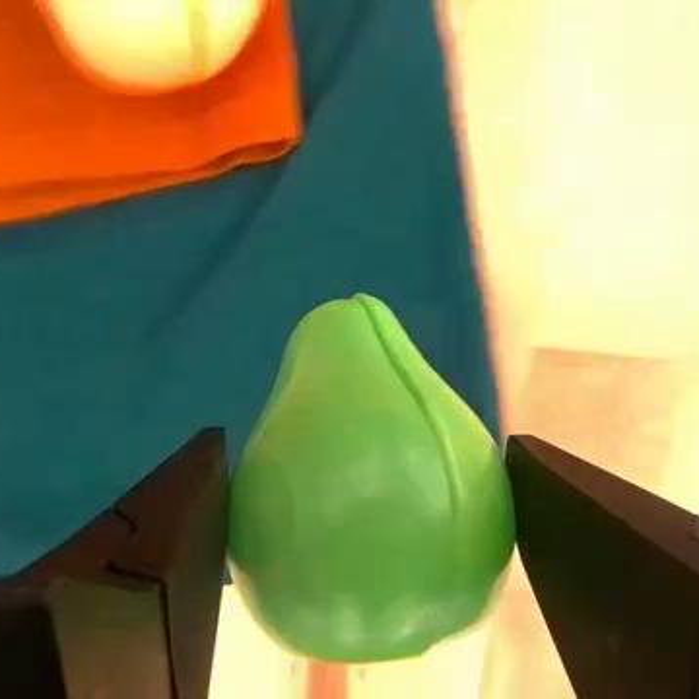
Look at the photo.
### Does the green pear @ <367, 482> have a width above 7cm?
no

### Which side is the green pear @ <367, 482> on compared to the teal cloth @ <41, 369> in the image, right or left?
right

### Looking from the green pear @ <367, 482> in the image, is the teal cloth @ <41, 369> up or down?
up

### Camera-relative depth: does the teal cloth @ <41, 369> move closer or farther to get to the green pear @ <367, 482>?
closer

